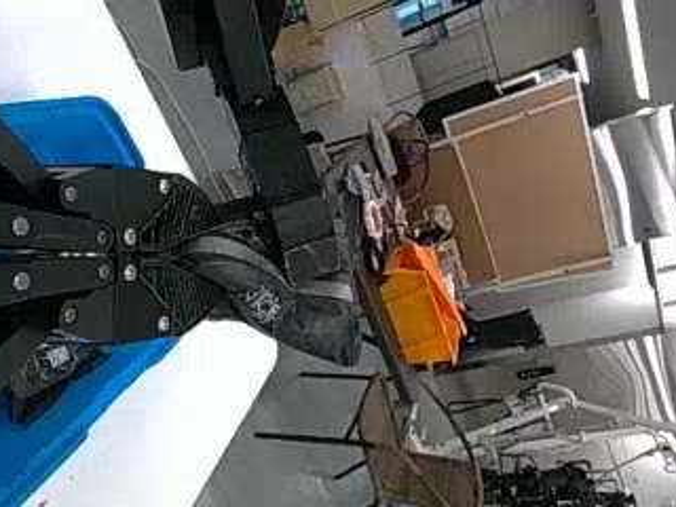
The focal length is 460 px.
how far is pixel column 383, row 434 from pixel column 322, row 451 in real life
About 0.57m
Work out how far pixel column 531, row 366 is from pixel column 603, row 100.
About 3.00m
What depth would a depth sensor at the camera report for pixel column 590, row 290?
About 4.59m
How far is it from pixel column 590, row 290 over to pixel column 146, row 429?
About 4.97m
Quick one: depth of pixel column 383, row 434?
About 1.85m
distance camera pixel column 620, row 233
About 3.88m
